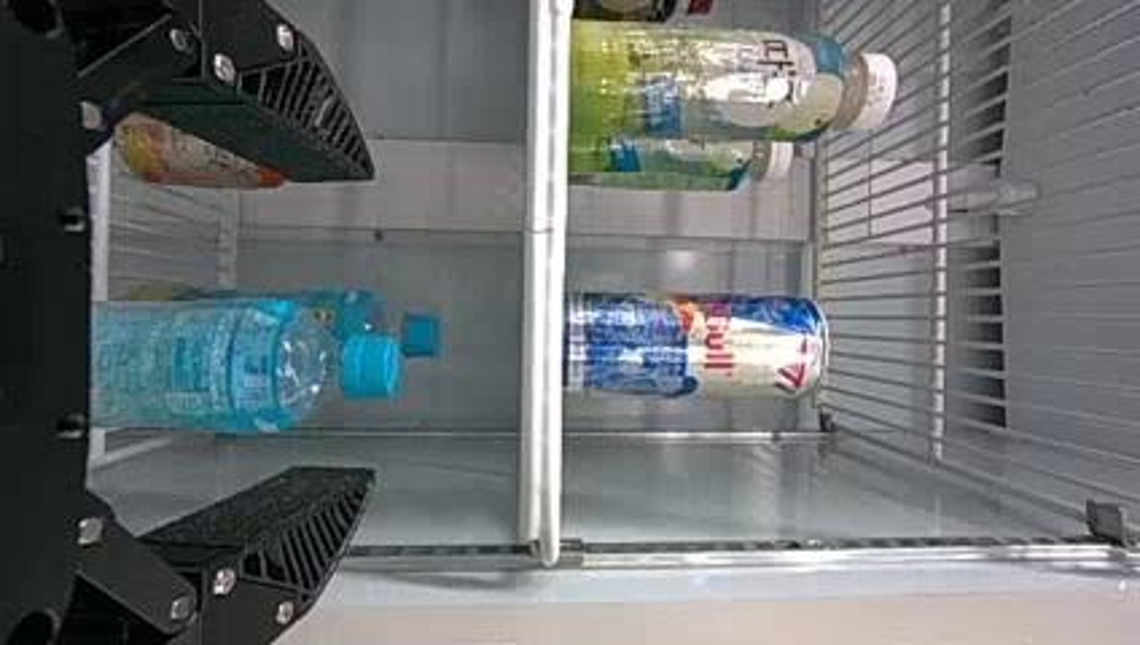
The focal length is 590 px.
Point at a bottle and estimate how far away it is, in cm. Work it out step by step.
Pixel: (224, 366)
Endpoints: (246, 302), (246, 431)
Size in the image = 431 − 302 = 129 px
True size ≈ 5.9 cm
Distance from the camera = focal length × true size ÷ size in the image = 590 × 5.9 ÷ 129 = 27.0 cm
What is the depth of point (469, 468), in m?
0.416
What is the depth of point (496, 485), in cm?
37.6
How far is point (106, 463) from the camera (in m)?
0.381
